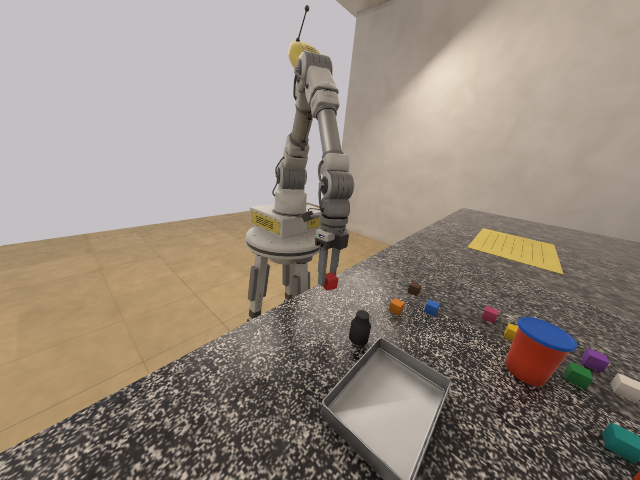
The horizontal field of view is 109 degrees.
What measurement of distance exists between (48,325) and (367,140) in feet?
12.87

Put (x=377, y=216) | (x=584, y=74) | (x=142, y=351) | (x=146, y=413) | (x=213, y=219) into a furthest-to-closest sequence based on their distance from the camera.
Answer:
(x=213, y=219) > (x=377, y=216) > (x=584, y=74) > (x=142, y=351) > (x=146, y=413)

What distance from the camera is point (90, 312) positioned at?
5.742 feet

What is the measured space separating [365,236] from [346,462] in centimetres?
370.6

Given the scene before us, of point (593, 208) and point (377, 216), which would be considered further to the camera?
point (377, 216)

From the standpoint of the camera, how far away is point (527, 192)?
8.160ft

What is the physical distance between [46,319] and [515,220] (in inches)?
152.96

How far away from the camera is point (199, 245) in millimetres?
3030

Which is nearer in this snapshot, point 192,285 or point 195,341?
point 195,341

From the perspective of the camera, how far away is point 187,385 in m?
0.44

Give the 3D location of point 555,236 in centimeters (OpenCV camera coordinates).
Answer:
(176.3, -2.6, 171.8)

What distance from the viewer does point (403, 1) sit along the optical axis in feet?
9.39

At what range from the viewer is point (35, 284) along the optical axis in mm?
1998

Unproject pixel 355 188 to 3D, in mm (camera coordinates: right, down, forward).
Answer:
(602, -874, 3893)

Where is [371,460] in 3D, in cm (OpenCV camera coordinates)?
(7.6, 32.7, 34.1)

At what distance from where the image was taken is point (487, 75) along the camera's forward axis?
249.7 centimetres

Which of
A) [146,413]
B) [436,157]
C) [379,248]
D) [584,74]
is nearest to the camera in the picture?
[146,413]

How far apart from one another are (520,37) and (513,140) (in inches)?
37.89

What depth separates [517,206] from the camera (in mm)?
2566

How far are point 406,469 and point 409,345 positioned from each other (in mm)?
266

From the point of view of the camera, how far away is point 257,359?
0.50m

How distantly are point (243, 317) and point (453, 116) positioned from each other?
3.21 meters

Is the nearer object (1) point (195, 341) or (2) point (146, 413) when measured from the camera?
(2) point (146, 413)
